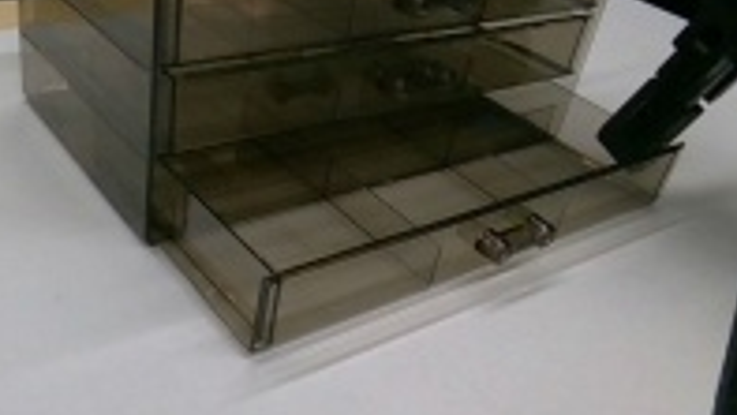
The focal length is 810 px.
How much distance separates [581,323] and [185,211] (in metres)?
0.152

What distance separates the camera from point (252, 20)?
277 millimetres

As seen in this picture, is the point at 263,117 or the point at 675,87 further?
the point at 675,87

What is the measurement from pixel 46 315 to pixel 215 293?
5.6 cm

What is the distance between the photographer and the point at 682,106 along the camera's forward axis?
0.357 m

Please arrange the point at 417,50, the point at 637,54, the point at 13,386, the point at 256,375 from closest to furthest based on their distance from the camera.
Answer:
1. the point at 13,386
2. the point at 256,375
3. the point at 417,50
4. the point at 637,54

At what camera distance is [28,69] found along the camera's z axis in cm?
36.0

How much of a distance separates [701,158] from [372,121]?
211 mm

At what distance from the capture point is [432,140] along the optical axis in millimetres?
372

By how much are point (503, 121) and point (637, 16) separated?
315 mm

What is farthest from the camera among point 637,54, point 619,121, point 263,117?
point 637,54

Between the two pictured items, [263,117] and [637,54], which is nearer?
[263,117]

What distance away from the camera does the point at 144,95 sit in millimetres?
271

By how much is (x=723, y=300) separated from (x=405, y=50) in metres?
0.162

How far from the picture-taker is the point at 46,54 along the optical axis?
336mm

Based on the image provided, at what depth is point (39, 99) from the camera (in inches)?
13.99

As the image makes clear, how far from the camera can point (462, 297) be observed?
0.309 metres

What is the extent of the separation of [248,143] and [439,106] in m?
0.097

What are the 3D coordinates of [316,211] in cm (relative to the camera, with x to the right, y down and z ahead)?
(-2.2, 0.2, 33.7)

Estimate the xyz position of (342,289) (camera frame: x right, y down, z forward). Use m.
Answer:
(-0.010, 0.028, 0.278)

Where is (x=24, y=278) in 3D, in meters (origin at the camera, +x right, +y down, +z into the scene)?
(-0.119, 0.024, 0.267)

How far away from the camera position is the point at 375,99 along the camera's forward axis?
1.094 ft
